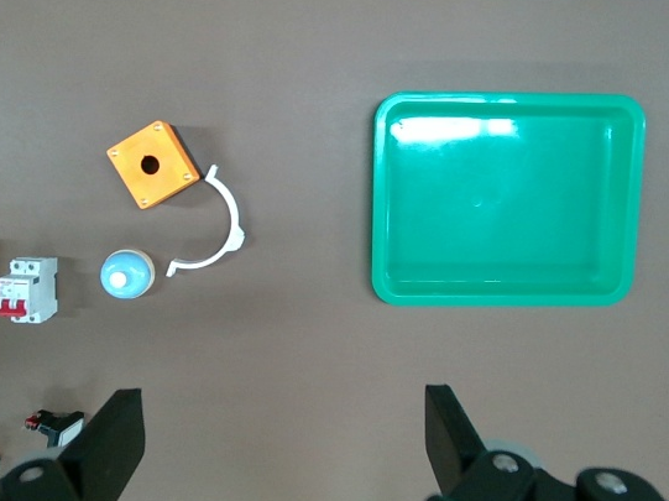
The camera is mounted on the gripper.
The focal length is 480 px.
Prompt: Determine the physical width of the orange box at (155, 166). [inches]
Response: 3.1 inches.

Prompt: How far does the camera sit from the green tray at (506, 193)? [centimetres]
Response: 61.2 centimetres.

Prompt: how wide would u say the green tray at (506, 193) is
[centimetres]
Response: 32.9 centimetres.

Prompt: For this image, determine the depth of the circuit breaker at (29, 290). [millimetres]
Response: 556 millimetres.

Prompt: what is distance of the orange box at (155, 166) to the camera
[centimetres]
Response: 55.1 centimetres.

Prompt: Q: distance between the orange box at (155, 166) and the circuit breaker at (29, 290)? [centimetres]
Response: 20.9 centimetres.

